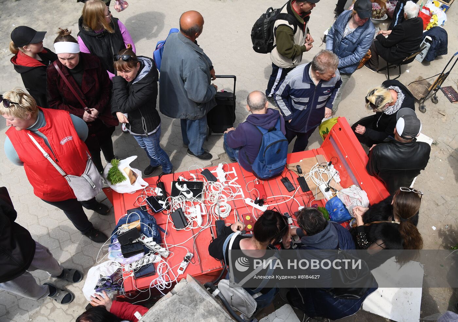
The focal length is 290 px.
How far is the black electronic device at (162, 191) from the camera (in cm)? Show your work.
Edges: (159, 181), (165, 199)
Actual size ≈ 24.2 cm
Apparent size = √((165 − 159)² + (199 − 181)²) = 19 px
Depth = focal length × actual size / apparent size = 290 × 24.2 / 19 = 369.4 cm
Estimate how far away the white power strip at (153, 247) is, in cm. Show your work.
Edges: (140, 235), (167, 256)
Actual size ≈ 36.2 cm
Apparent size = √((167 − 140)² + (256 − 235)²) = 34 px
Depth = focal length × actual size / apparent size = 290 × 36.2 / 34 = 308.8 cm
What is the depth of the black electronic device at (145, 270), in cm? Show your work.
Edges: (133, 273), (155, 267)
Actual size ≈ 23.7 cm
Apparent size = √((155 − 133)² + (273 − 267)²) = 23 px
Depth = focal length × actual size / apparent size = 290 × 23.7 / 23 = 298.8 cm
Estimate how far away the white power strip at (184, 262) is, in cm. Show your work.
Edges: (190, 252), (179, 274)
Actual size ≈ 26.9 cm
Apparent size = √((190 − 179)² + (274 − 252)²) = 25 px
Depth = focal length × actual size / apparent size = 290 × 26.9 / 25 = 312.0 cm
